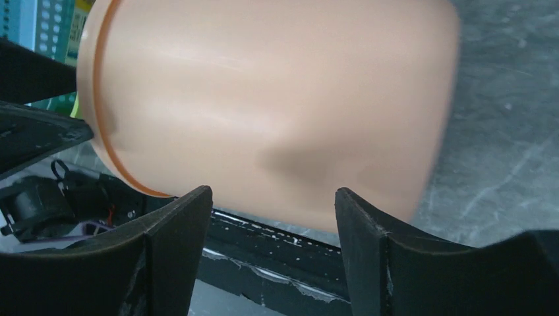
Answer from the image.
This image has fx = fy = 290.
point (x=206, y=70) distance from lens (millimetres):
184
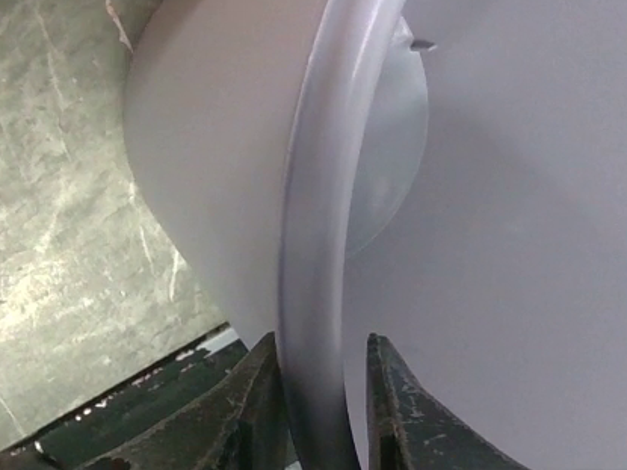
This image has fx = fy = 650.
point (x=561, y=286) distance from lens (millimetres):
251
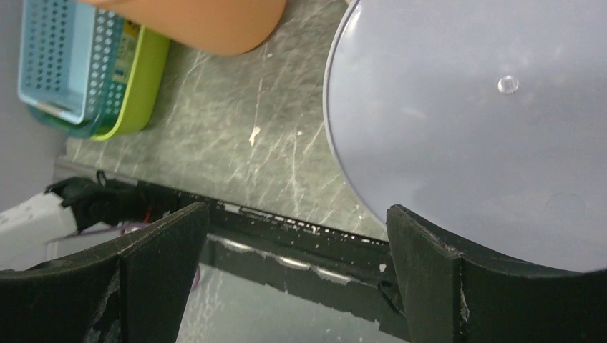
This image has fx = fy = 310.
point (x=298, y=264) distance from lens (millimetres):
486
